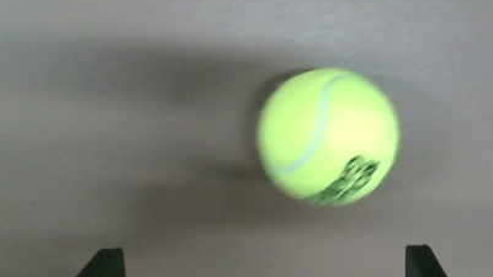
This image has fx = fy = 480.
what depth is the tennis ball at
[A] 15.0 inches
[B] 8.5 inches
B
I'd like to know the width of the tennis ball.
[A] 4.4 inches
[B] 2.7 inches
B
